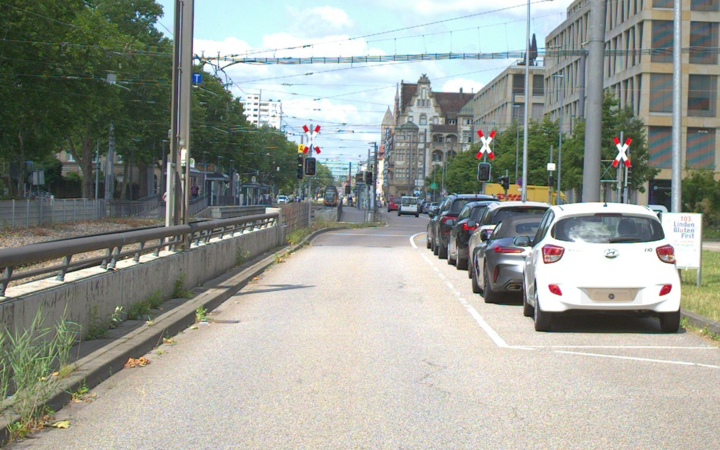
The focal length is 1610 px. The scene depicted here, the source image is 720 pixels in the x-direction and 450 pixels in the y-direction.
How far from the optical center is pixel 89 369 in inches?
516

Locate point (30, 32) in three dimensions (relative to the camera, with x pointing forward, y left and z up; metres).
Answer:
(74.11, 15.13, 8.79)

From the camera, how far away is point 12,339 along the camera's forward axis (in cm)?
1062

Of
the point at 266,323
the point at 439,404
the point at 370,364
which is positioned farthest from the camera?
the point at 266,323

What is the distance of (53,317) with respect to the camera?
12661 millimetres

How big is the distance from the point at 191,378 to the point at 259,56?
150 ft

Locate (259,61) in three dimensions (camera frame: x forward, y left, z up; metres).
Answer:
(58.57, 3.64, 5.91)

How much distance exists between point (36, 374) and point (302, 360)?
5146 millimetres

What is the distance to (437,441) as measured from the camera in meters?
10.4

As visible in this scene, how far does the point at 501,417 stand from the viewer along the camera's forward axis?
453 inches

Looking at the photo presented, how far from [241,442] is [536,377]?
4.56 m

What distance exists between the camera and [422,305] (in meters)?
23.5

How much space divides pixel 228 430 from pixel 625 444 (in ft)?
8.58

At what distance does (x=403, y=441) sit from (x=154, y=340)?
6.21 m

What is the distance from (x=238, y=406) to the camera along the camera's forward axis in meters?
11.9

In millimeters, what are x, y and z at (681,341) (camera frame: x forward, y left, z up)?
(17879, -3564, -1285)

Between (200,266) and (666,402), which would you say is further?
(200,266)

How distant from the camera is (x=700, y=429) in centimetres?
1110

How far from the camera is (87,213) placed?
68.2 metres

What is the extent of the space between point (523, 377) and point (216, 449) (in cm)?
479

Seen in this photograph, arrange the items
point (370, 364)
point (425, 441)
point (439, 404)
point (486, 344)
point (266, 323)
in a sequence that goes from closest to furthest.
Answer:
point (425, 441) < point (439, 404) < point (370, 364) < point (486, 344) < point (266, 323)

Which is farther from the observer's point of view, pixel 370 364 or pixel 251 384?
pixel 370 364

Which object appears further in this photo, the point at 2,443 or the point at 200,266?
the point at 200,266
